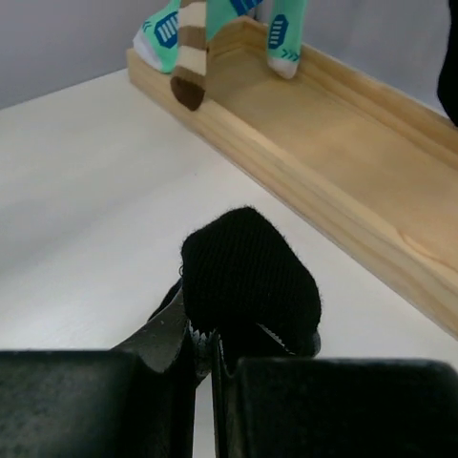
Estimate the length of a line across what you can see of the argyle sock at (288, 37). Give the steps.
Actual size ≈ 5.0 cm
Endpoints: (268, 35), (302, 40)
Apparent size = √((302 - 268)² + (40 - 35)²) = 34 px
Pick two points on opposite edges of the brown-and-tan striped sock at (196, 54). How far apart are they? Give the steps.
Actual size ≈ 3.2 cm
Endpoints: (178, 53), (206, 55)
Apparent size = √((206 - 178)² + (55 - 53)²) = 28 px
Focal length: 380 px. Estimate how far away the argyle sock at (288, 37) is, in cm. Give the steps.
Depth = focal length × actual size / apparent size = 380 × 5.0 / 34 = 55.9 cm
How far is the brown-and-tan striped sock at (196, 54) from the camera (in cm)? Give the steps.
Depth = focal length × actual size / apparent size = 380 × 3.2 / 28 = 43.4 cm
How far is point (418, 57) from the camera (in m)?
0.59
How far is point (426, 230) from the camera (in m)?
0.41
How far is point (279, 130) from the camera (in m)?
0.51
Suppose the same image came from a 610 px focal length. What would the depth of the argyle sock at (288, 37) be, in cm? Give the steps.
Depth = focal length × actual size / apparent size = 610 × 5.0 / 34 = 89.7 cm
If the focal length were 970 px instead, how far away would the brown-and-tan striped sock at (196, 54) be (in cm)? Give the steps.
Depth = focal length × actual size / apparent size = 970 × 3.2 / 28 = 110.9 cm
